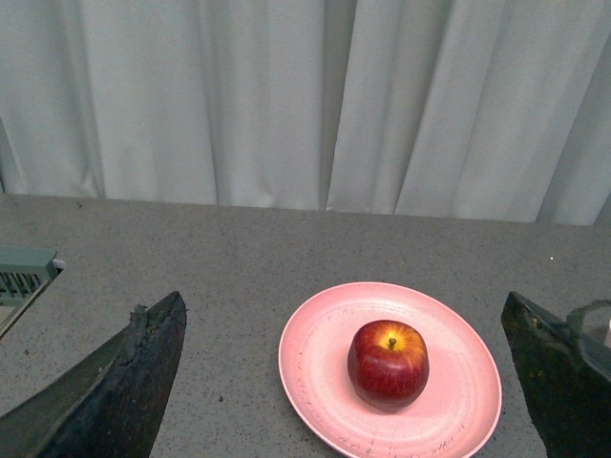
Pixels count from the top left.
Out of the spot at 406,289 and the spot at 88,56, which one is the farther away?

the spot at 88,56

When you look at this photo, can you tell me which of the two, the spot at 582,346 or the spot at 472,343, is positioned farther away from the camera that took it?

the spot at 472,343

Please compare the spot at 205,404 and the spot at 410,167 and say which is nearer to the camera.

the spot at 205,404

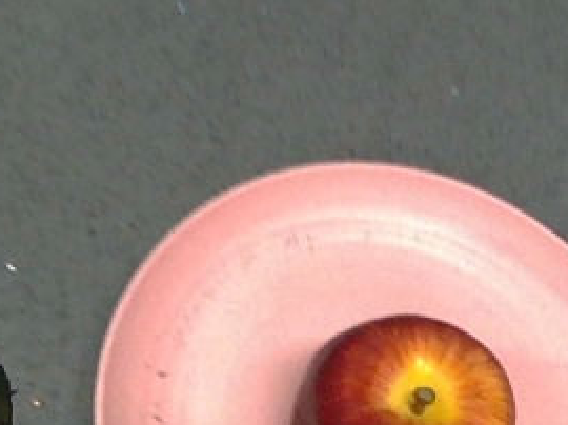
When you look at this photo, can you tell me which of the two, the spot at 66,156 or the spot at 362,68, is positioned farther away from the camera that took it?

the spot at 362,68

